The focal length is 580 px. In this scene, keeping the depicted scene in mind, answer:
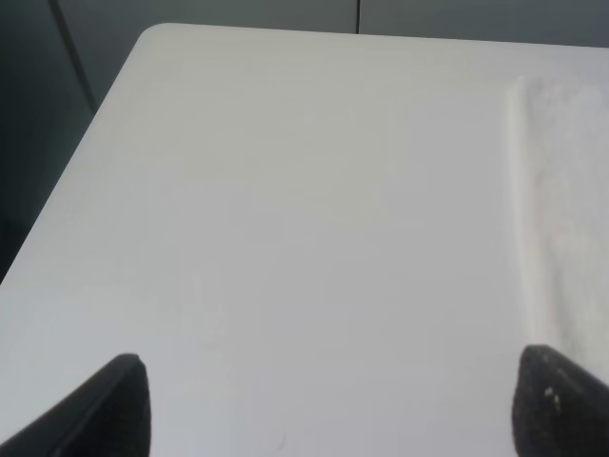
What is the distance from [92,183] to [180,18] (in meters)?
0.300

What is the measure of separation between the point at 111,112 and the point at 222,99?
0.100m

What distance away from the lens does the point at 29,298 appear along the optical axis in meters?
0.392

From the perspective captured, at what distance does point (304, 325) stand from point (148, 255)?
0.412ft

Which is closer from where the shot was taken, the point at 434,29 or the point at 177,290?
the point at 177,290

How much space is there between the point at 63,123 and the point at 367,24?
479mm

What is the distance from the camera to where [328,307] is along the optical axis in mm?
389

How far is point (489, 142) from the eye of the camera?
1.648 ft

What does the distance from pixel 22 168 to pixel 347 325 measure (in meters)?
0.743

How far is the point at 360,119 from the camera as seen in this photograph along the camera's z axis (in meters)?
0.524

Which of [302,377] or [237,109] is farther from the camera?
[237,109]

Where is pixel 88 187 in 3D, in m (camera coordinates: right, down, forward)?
(-0.171, -0.030, 0.465)

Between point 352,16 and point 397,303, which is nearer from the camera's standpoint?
point 397,303

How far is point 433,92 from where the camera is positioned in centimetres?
54.9

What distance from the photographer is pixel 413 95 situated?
546mm

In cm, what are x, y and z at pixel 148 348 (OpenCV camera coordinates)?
(-9.7, 7.8, 36.5)

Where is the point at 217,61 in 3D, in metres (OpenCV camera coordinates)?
(-0.086, -0.164, 0.583)

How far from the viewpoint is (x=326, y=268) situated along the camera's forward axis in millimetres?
411

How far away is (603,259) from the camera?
421 millimetres

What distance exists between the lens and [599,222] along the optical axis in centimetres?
44.5

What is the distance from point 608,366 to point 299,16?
0.476 metres
